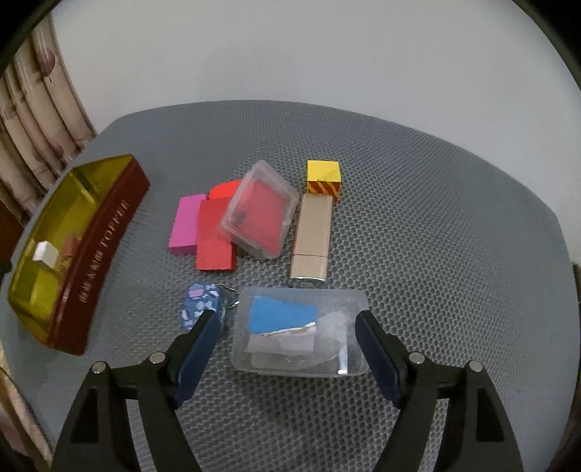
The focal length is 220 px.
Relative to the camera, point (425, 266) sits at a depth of seventeen centimetres.
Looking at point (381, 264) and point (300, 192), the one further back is point (300, 192).
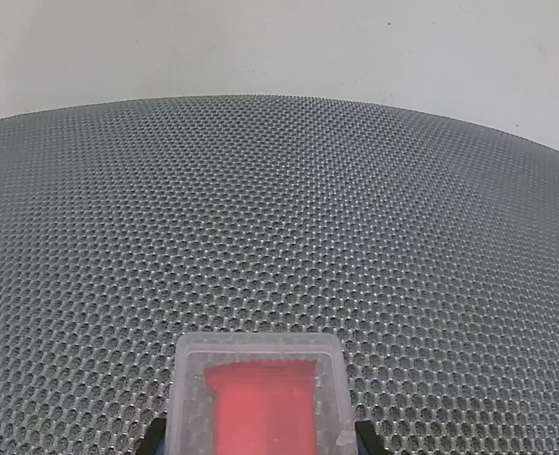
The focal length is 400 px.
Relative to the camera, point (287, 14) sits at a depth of thirty-six centimetres.
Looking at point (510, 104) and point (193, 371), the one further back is point (510, 104).
